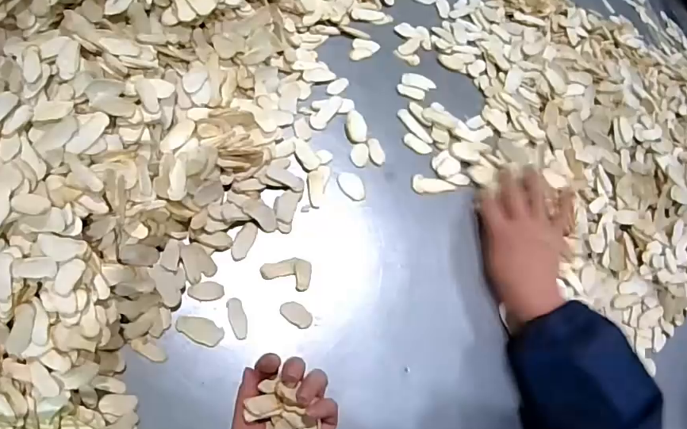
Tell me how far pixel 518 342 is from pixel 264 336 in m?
0.25

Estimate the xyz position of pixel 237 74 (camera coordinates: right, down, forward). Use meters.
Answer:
(-0.109, -0.153, 0.502)

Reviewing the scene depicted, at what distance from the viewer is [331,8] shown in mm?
589

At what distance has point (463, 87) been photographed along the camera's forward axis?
1.977 feet

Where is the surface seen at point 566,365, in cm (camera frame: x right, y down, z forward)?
(19.9, 12.4, 38.3)

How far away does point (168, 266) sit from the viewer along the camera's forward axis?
0.43m

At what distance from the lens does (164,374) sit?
0.40 metres

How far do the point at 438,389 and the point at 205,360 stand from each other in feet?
0.74

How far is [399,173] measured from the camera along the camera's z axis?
524mm

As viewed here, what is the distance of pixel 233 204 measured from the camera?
46.3cm

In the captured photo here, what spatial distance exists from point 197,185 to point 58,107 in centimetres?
15.7

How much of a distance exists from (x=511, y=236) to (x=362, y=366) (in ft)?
0.65

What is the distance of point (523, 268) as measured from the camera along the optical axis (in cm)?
45.9

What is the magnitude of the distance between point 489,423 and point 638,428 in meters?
0.15

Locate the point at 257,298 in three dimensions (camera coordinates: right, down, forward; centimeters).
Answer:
(-8.0, 7.7, 44.5)

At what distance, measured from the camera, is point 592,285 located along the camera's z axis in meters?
0.53

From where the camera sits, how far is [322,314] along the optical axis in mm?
454
